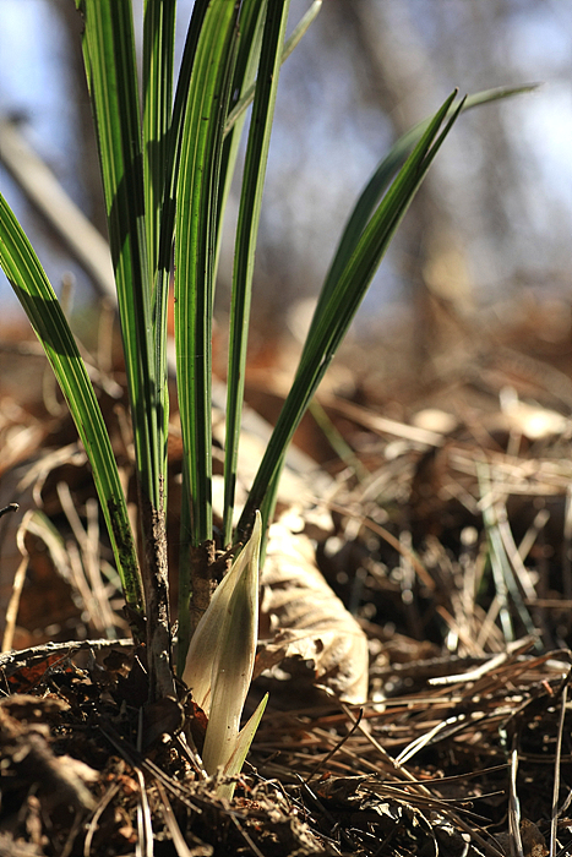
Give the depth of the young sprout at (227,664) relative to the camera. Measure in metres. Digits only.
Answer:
0.129
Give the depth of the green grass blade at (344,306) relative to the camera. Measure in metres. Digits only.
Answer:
0.138
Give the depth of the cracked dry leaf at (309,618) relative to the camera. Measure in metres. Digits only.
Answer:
0.182
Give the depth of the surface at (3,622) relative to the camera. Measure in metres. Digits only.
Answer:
0.180
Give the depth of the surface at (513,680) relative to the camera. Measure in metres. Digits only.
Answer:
0.188
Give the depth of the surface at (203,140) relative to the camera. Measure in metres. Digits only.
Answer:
0.119
